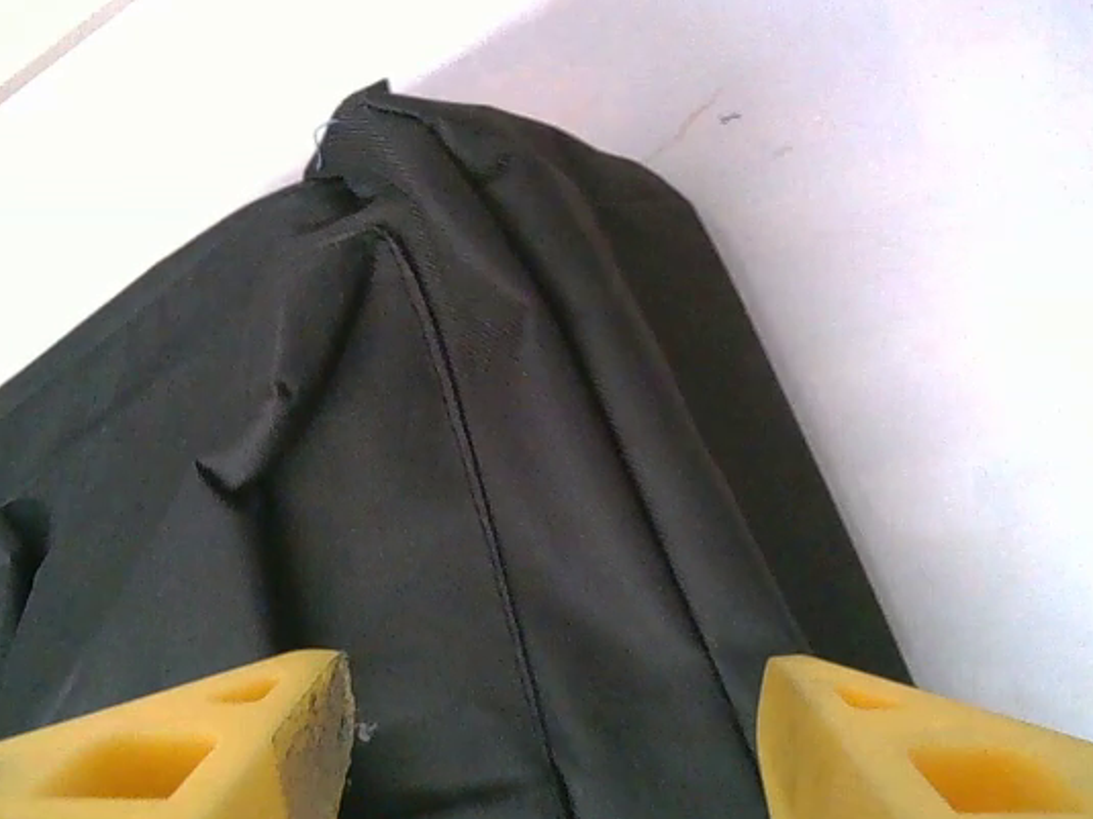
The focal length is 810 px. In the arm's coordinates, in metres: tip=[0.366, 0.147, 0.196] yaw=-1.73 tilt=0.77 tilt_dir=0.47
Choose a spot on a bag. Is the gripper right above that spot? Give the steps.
Bag: pixel (446, 419)
Spot straight below the gripper: (750, 614)
Offset right in the image ≈ -0.066 m
Offset up in the image ≈ 0.042 m
Image right, in the arm's axes = (cos(yaw), sin(yaw)) = (cos(-1.73), sin(-1.73)) = (-0.159, -0.987)
Image up, in the arm's axes = (-sin(yaw), cos(yaw)) = (0.987, -0.159)
Move = offset right × image right + offset up × image up = -0.066 × (-0.159, -0.987) + 0.042 × (0.987, -0.159) = (0.052, 0.058) m
Goal = tip + move = (0.366, 0.147) + (0.052, 0.058) = (0.418, 0.205) m
Distance to move = √(0.052² + 0.058²) = 0.078 m
Lined up (within 0.02 m)? 0.078 ≥ 0.02, so no
